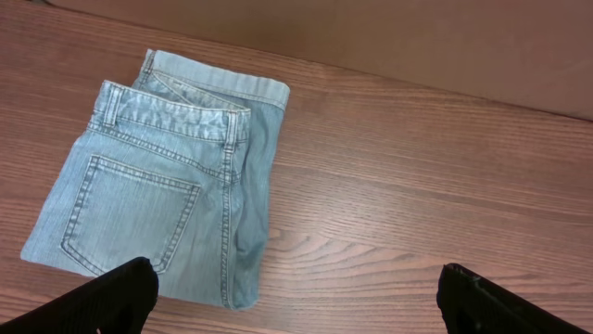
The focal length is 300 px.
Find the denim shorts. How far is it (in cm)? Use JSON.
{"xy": [168, 213], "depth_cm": 35.7}
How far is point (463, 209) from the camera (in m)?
0.436
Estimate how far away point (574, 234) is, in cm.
44.7
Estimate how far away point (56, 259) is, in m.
0.324
